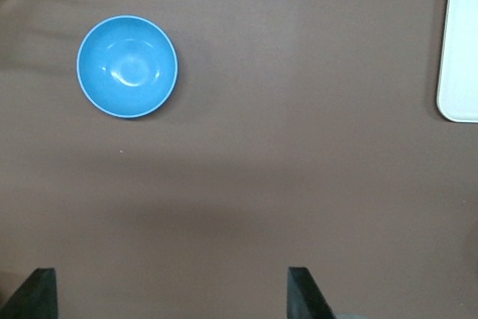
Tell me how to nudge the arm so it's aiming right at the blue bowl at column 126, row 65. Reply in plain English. 9.2 centimeters left and 11.6 centimeters up in the gripper's frame.
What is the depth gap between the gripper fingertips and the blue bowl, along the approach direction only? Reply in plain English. 40.2 centimeters forward.
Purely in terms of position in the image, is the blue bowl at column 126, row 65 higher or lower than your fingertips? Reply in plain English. In the image, the blue bowl at column 126, row 65 appears higher than the fingertips.
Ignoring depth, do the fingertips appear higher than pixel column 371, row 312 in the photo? Yes.
